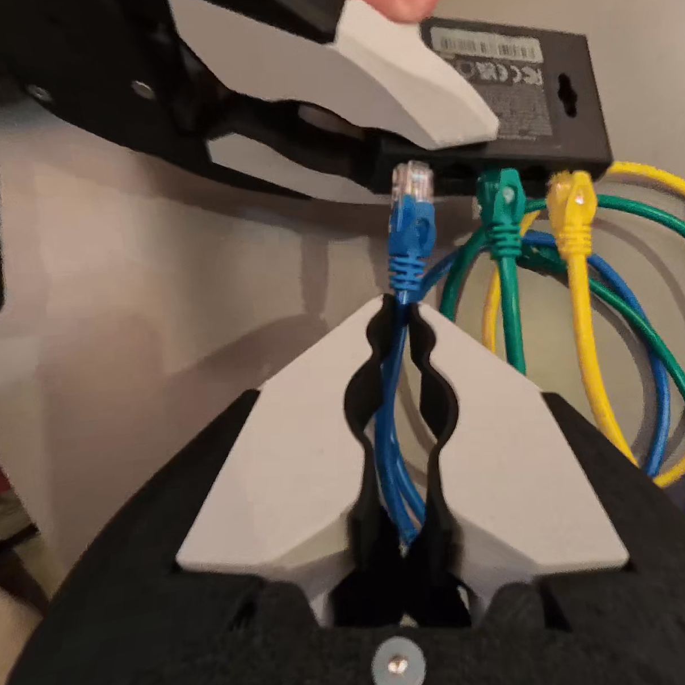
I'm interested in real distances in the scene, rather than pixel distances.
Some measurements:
Straight-line distance, the spot at (395, 520) to the spot at (496, 61): 16.4 centimetres.
Straight-line distance, the spot at (43, 440) to the spot at (261, 389): 18.3 centimetres.
Straight-line distance, the spot at (398, 150) to the spot at (159, 416): 16.9 centimetres.
From where the picture was taken, the spot at (158, 531) is about 7.2 centimetres away.
The distance between the lens and the spot at (159, 416) is 23.5 centimetres.
The distance between the camera and the spot at (398, 150) comes out to 14.1 centimetres.
